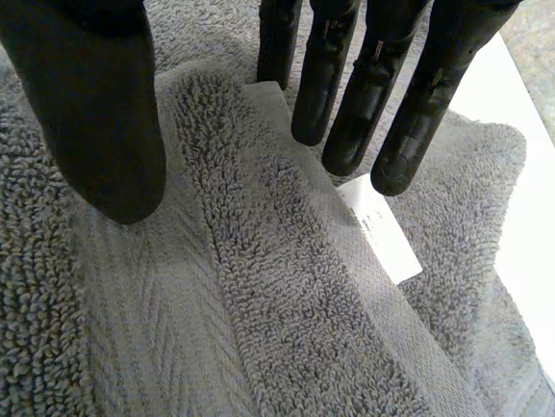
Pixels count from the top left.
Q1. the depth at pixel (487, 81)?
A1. 18 inches.

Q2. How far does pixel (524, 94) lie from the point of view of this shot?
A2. 21 inches.

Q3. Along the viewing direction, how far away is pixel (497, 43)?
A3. 22 inches.

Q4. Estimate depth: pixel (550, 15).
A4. 22 inches.

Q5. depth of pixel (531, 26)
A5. 22 inches.

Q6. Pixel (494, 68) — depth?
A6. 20 inches.

